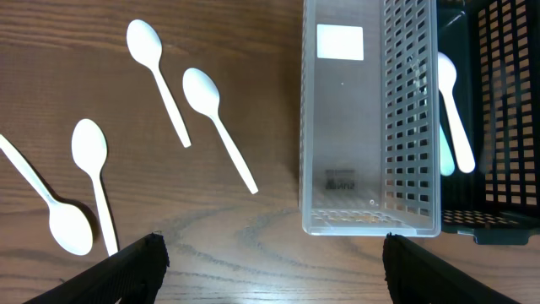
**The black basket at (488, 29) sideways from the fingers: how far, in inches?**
10.5 in right

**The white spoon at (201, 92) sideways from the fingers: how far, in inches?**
3.3 in left

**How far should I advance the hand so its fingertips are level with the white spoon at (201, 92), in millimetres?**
255 mm

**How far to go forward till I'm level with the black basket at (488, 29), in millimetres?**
297 mm

